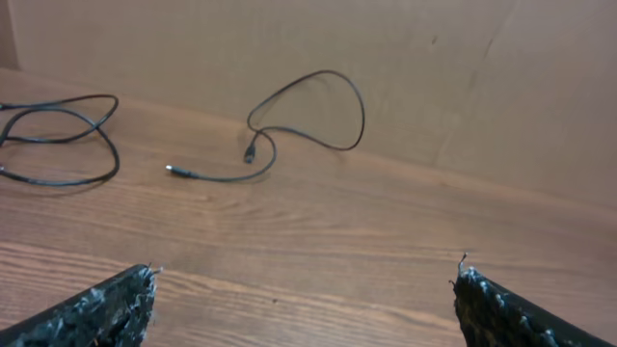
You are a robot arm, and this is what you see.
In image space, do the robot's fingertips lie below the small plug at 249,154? Yes.
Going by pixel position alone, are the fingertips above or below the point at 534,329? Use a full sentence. The fingertips appear above the point at 534,329 in the picture.
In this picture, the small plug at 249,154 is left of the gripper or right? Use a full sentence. Relative to my fingers, the small plug at 249,154 is on my left.
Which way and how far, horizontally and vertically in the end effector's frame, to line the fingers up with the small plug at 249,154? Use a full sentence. The sideways and vertical offset from the gripper's axis to the small plug at 249,154 is 97 mm to the left and 122 mm down.
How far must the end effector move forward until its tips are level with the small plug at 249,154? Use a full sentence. Moving straight along its axis, the tool tip reaches the level of the small plug at 249,154 after 396 mm.
